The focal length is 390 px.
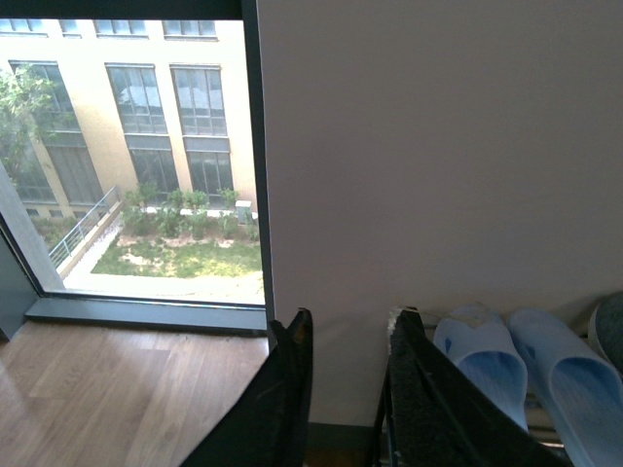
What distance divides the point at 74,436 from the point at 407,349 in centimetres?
106.1

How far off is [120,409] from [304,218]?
2.528ft

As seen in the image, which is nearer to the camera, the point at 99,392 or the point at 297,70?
the point at 297,70

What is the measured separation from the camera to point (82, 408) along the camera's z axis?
0.931 m

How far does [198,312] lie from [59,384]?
1.292ft

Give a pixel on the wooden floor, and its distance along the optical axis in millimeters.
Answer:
(107, 389), 975 millimeters

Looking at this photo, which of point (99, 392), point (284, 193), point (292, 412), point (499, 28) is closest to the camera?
point (292, 412)

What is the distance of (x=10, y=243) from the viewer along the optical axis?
113.9cm

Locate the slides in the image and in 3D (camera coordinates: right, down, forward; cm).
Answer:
[553,355], at (28.9, 13.9, 45.9)

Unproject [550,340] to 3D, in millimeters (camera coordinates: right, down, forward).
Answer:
(297, 126, 479)

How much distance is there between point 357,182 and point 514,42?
20.3 centimetres

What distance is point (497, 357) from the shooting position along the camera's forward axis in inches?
19.84

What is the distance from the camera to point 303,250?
0.519 m

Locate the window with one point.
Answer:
(127, 146)

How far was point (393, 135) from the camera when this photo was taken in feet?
1.374

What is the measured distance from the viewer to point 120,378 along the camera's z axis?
1002 millimetres

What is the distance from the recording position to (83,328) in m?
1.147

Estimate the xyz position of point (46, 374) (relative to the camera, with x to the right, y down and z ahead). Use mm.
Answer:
(-696, 355, 1010)

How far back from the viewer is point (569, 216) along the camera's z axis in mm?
459

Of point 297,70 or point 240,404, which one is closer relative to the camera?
point 240,404
